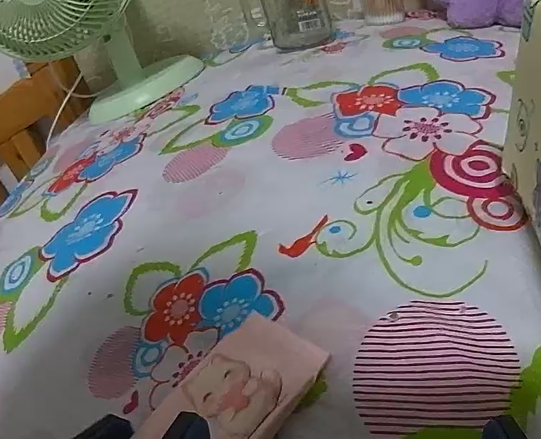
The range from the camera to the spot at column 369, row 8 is 50.9 cm.
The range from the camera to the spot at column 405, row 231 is 17.9 cm.
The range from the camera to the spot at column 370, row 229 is 18.9 cm.
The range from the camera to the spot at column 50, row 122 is 69.7 cm.
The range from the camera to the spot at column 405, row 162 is 22.5 cm.
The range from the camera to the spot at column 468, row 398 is 11.2 cm.
